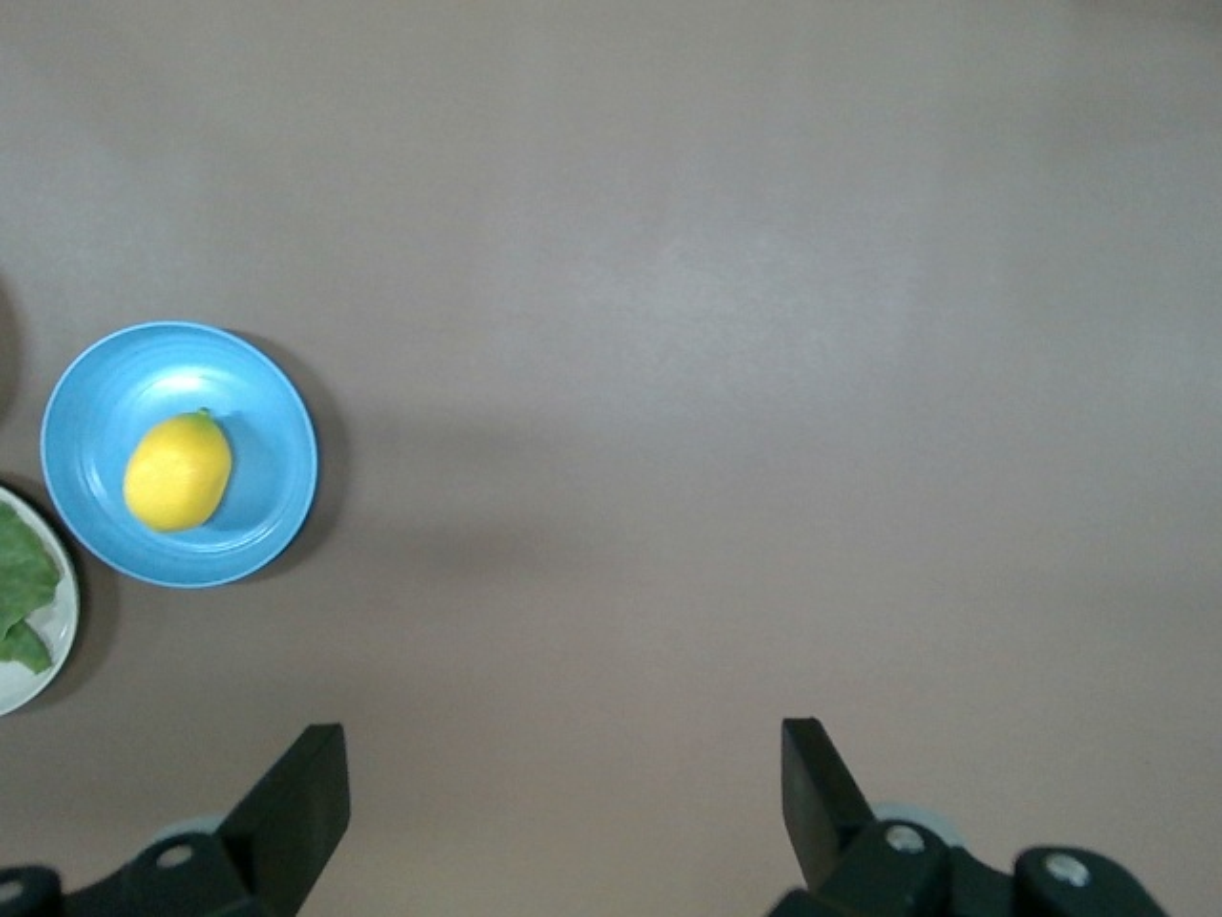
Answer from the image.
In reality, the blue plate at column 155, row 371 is 19.8 cm wide.
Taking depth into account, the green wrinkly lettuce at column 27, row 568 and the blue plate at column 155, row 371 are 18.2 cm apart.
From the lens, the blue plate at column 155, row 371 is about 55.2 cm away.
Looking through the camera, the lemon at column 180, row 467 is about 50.7 cm away.
